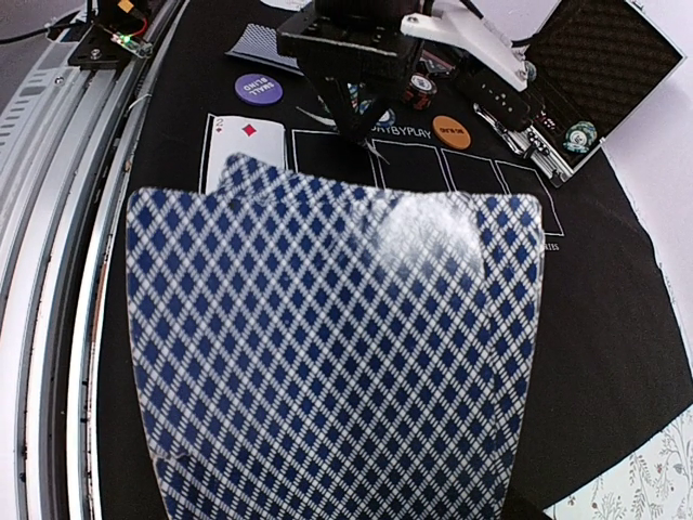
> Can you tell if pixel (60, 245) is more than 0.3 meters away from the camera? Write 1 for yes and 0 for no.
0
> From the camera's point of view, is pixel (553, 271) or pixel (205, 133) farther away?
pixel (553, 271)
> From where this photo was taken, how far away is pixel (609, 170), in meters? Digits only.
0.510
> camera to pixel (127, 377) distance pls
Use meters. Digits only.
0.172
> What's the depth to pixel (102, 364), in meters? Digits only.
0.169
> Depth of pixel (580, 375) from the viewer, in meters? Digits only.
0.290
